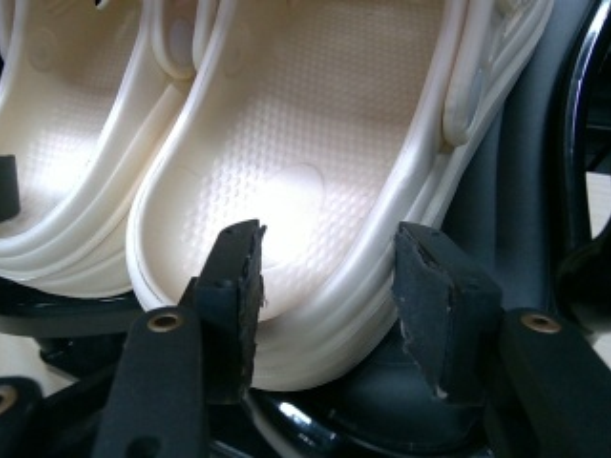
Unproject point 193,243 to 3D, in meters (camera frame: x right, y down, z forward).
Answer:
(-0.044, 0.006, 0.160)

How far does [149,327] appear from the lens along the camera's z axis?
6.8 cm

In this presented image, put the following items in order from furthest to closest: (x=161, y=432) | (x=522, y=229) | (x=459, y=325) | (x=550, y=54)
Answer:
(x=550, y=54), (x=522, y=229), (x=459, y=325), (x=161, y=432)

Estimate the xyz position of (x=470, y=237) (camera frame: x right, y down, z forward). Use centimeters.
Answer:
(6.4, 0.3, 16.3)

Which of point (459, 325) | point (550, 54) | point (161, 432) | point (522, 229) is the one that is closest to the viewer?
point (161, 432)

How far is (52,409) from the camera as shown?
2.32 inches

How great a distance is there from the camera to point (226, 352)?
76 mm

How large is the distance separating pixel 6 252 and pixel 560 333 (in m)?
0.16

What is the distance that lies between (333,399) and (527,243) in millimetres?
91

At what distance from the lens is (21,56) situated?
0.16 m

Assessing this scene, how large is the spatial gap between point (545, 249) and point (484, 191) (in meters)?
0.03

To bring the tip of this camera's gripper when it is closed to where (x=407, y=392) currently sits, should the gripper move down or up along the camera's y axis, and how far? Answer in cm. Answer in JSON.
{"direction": "down", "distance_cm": 4.4}

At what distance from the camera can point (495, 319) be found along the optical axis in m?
0.07

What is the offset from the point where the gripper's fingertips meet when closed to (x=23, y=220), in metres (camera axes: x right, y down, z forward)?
(-0.111, -0.012, 0.038)

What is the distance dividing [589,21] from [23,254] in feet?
0.79

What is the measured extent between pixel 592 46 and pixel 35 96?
23.1cm

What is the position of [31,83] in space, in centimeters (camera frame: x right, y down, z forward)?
(-11.4, -6.1, 16.7)

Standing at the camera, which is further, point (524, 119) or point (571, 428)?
point (524, 119)

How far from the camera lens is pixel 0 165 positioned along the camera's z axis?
0.14 metres

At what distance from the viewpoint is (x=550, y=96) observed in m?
0.17

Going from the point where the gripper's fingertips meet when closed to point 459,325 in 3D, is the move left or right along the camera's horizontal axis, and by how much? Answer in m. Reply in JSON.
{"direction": "right", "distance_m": 0.022}

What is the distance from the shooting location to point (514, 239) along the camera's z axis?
157mm

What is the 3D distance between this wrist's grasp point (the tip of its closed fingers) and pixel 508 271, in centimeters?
8.1

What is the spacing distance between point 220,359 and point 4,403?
0.03m

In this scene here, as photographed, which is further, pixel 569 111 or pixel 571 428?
pixel 569 111

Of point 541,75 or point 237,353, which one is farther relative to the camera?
point 541,75

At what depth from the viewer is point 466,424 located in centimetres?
11.0
